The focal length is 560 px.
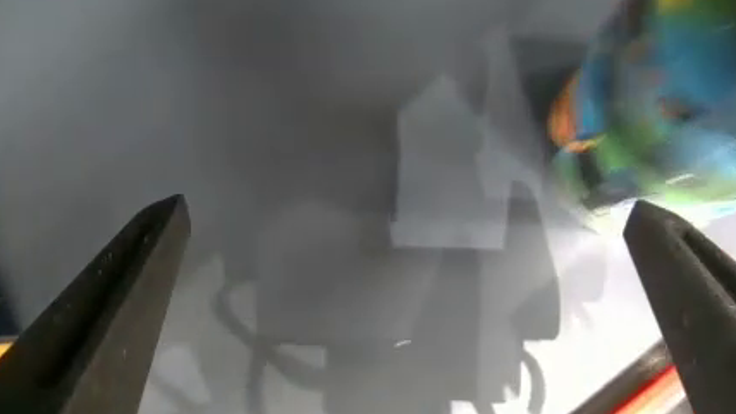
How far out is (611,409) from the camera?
0.605 feet

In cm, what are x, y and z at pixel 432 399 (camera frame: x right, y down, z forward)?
(2.2, 6.7, 19.1)

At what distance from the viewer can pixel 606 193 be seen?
16.1 cm

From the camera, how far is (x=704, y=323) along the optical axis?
0.097m

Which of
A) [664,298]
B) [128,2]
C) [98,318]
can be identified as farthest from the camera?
[128,2]

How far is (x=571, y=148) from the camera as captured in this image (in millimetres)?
175

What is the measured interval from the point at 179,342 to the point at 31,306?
0.210ft

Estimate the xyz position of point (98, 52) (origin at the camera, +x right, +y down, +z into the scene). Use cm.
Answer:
(-10.8, -6.2, 22.8)

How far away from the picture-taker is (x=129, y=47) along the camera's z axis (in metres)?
0.226

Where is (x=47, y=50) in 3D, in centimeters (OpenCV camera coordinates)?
(-13.0, -6.3, 23.1)

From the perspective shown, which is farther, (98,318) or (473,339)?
(473,339)

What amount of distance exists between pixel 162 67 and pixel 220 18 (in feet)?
0.098

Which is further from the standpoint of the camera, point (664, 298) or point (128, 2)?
point (128, 2)

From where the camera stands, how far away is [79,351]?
3.21 inches

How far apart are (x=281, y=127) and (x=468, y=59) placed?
0.073m

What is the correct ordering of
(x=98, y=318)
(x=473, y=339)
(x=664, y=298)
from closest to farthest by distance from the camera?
(x=98, y=318), (x=664, y=298), (x=473, y=339)

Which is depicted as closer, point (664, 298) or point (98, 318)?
point (98, 318)

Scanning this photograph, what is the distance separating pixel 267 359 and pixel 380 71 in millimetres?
113

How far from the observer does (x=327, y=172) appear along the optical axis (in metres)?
0.208

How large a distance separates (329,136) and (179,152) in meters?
0.058

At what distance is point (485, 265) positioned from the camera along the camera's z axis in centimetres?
19.6

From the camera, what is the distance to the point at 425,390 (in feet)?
0.627

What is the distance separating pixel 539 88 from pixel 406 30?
0.173ft
